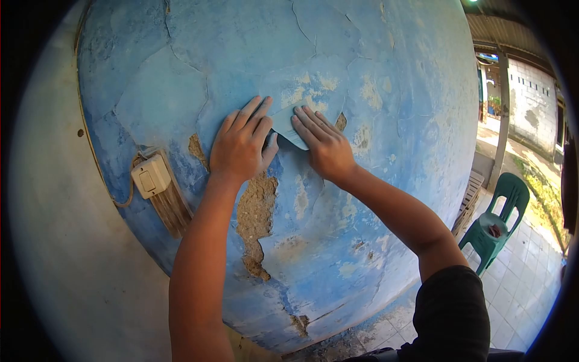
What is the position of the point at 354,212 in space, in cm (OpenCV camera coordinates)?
(17.7, 7.4, 51.7)

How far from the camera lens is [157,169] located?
0.792ft

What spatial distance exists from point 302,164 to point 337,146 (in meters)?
0.099

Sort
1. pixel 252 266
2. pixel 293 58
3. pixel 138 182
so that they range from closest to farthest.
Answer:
pixel 138 182 < pixel 293 58 < pixel 252 266

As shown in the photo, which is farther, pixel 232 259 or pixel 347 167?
pixel 232 259

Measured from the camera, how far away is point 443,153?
60.2 centimetres

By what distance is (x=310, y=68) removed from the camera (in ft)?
1.021

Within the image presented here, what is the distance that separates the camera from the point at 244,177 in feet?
1.023

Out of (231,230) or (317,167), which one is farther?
(231,230)

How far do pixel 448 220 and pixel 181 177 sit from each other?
1529mm

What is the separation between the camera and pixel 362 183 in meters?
0.333

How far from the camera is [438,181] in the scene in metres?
0.667

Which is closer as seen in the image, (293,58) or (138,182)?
(138,182)

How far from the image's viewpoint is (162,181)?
0.823 feet

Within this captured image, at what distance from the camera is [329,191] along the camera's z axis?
1.482ft

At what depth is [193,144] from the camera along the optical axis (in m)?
0.299

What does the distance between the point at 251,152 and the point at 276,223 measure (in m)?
0.204

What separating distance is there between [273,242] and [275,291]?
0.228 meters

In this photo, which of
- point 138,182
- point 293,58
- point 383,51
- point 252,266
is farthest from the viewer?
point 252,266

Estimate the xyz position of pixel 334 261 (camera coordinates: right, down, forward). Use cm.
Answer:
(14.1, 25.4, 58.7)

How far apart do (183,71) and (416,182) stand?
2.494 ft

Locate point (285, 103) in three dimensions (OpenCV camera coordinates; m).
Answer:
(-0.016, -0.159, 0.329)

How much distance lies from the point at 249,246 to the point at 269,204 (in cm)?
12.3
